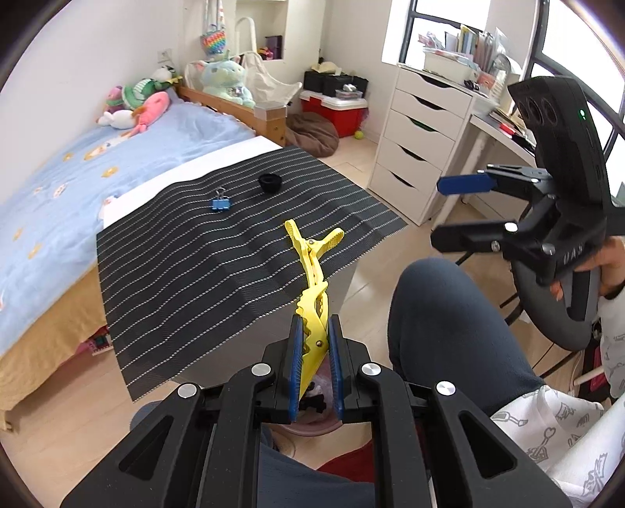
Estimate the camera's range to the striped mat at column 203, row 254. Around 10.8 in.
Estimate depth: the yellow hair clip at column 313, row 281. 5.2 in from the camera.
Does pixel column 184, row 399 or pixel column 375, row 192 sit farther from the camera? Pixel column 375, row 192 is further away.
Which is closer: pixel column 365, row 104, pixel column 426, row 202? Pixel column 426, row 202, I think.
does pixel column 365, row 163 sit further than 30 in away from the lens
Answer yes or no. yes
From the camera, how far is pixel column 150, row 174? 18.2 in or so.
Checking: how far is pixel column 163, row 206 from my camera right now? It's roughly 12.7 in from the lens.
